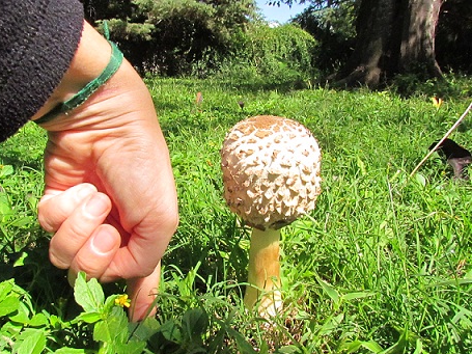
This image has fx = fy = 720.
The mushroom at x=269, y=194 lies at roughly 0.26 meters from the camera.
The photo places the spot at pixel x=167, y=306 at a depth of 0.28 meters.
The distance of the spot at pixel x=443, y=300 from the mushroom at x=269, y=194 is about 0.07 meters.
